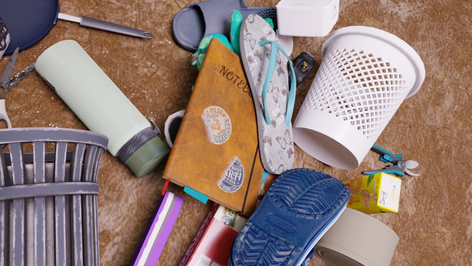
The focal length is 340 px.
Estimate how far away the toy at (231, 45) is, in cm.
59.6
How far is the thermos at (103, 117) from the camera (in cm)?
52.7
